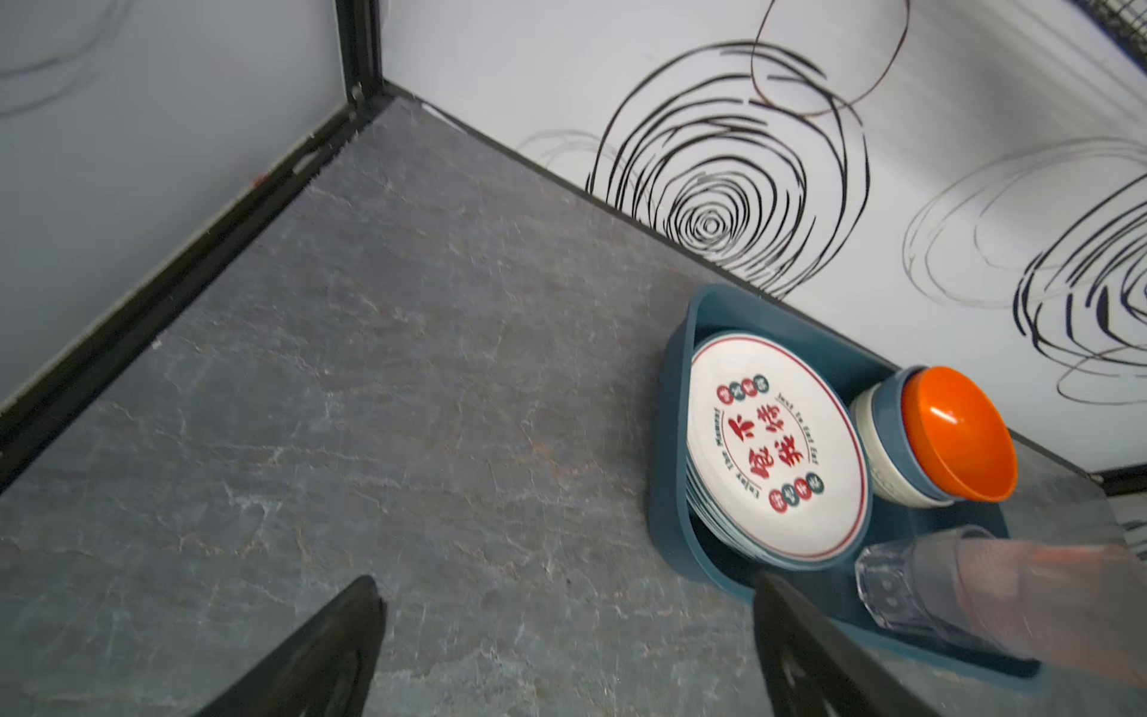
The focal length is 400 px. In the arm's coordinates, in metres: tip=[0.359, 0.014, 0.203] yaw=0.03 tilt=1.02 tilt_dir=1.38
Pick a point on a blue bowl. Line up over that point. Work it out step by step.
Blue bowl: pixel (886, 399)
Where the gripper would land: (461, 605)
Gap right in the image ≈ 0.356 m
Gap up in the image ≈ 0.153 m
Image right, in the arm's axes = (cos(yaw), sin(yaw)) = (cos(0.03), sin(0.03)) = (1.000, 0.030)
Image up, in the arm's axes = (-sin(yaw), cos(yaw)) = (-0.030, 1.000)
Move = gap right × image right + gap up × image up = 0.356 × (1.000, 0.030) + 0.153 × (-0.030, 1.000) = (0.351, 0.164) m
Target = tip + move = (0.359, 0.014) + (0.351, 0.164) = (0.710, 0.178) m
Length of the move = √(0.351² + 0.164²) = 0.387 m
Already lined up (within 0.02 m)? 0.387 ≥ 0.02, so no
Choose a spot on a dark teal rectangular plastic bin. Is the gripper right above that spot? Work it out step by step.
Dark teal rectangular plastic bin: pixel (723, 307)
Where the gripper would land: (461, 605)
Gap right in the image ≈ 0.209 m
Gap up in the image ≈ 0.231 m
Image right, in the arm's axes = (cos(yaw), sin(yaw)) = (cos(0.03), sin(0.03)) = (1.000, 0.030)
Image up, in the arm's axes = (-sin(yaw), cos(yaw)) = (-0.030, 1.000)
Move = gap right × image right + gap up × image up = 0.209 × (1.000, 0.030) + 0.231 × (-0.030, 1.000) = (0.202, 0.237) m
Target = tip + move = (0.359, 0.014) + (0.202, 0.237) = (0.561, 0.251) m
Length of the move = √(0.202² + 0.237²) = 0.311 m
Lined up (within 0.02 m)? 0.311 ≥ 0.02, so no
